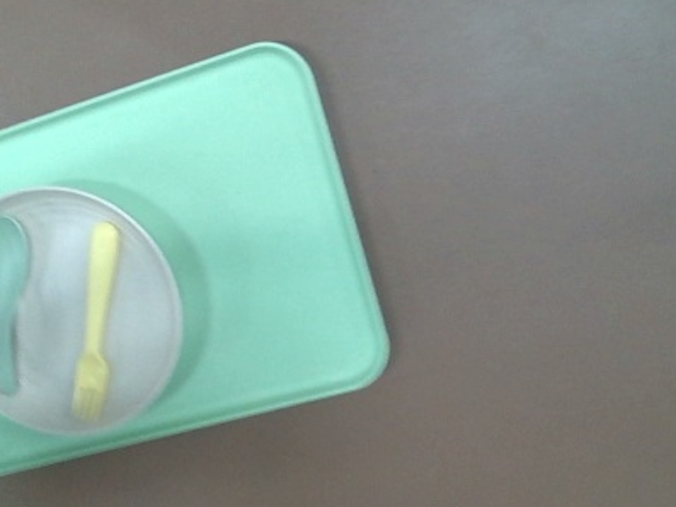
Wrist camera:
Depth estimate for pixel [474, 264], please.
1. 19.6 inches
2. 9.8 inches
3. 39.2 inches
1
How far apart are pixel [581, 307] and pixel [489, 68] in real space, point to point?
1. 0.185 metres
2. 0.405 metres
1
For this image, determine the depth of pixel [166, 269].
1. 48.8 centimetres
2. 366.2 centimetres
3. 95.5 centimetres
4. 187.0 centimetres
1
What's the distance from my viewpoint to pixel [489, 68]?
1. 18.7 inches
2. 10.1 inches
1
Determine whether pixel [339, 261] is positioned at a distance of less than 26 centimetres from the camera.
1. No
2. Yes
1
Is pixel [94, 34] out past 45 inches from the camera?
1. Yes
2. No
2
